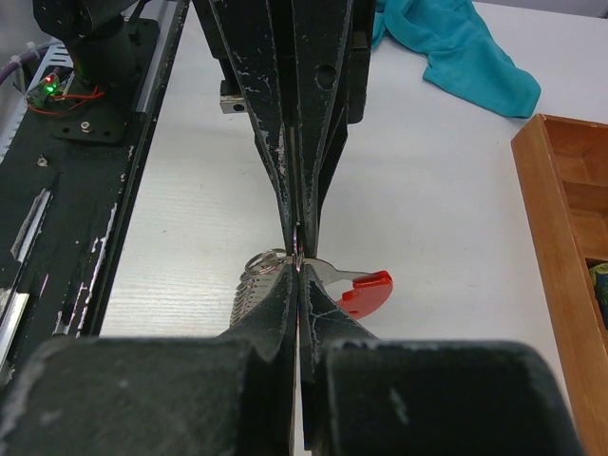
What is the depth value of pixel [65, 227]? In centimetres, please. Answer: ~32.7 centimetres.
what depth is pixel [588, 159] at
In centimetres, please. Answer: ~43.0 centimetres.
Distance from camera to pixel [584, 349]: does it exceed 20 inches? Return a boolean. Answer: False
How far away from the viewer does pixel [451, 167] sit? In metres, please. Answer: ~0.413 metres.
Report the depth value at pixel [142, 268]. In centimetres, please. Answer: ~32.2 centimetres.
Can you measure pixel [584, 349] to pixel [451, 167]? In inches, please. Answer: ~8.3 inches.
